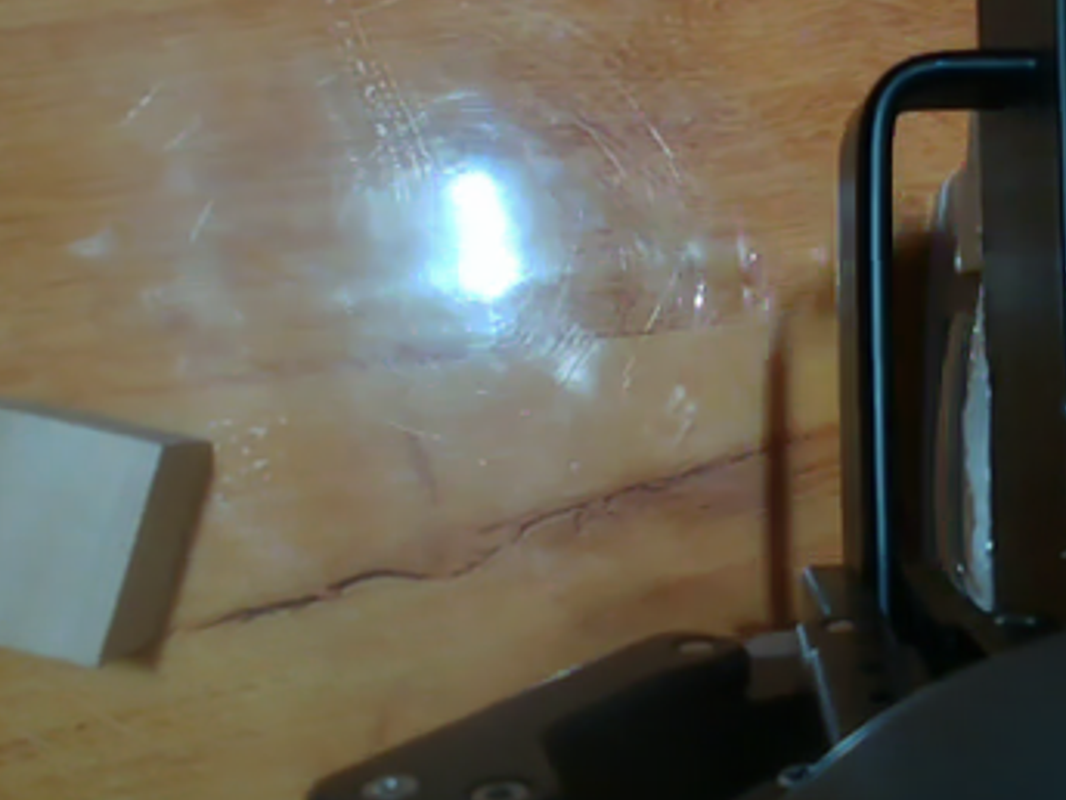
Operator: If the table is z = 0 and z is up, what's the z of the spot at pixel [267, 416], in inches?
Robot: 0.0
